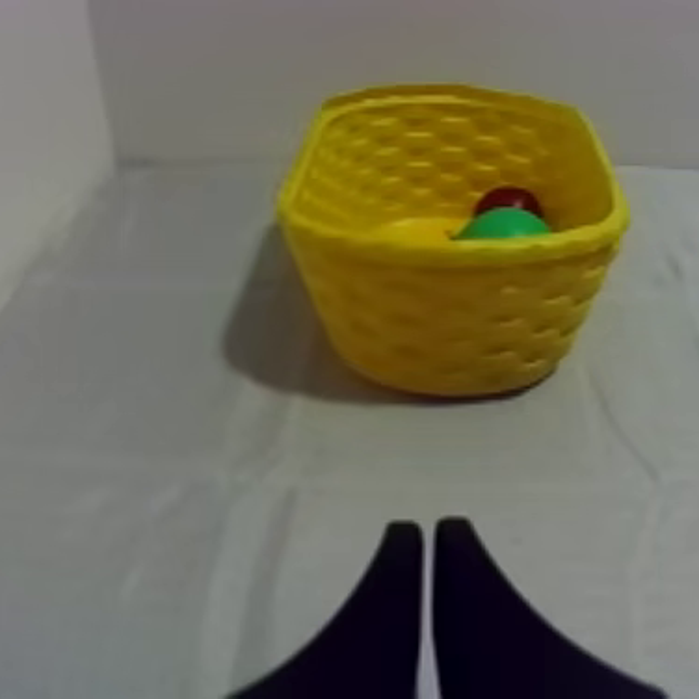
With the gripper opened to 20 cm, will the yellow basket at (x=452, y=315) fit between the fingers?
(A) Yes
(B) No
(A)
